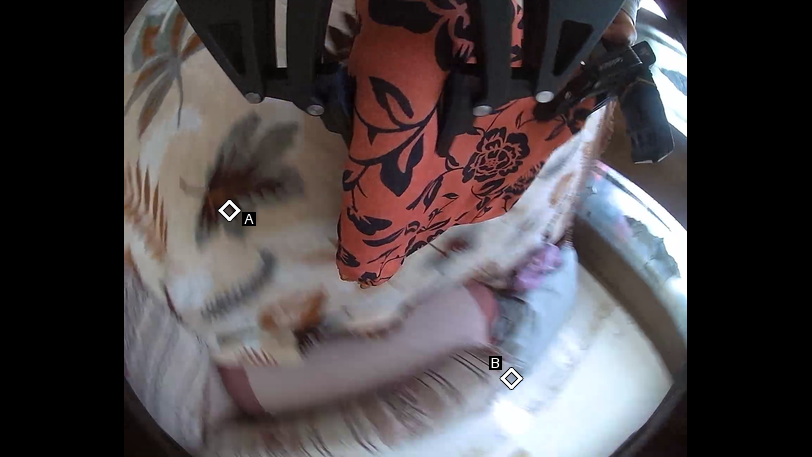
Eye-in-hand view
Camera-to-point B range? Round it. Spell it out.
forty-two centimetres

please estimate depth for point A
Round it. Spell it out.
eighteen centimetres

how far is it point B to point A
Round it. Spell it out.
seventy-three centimetres

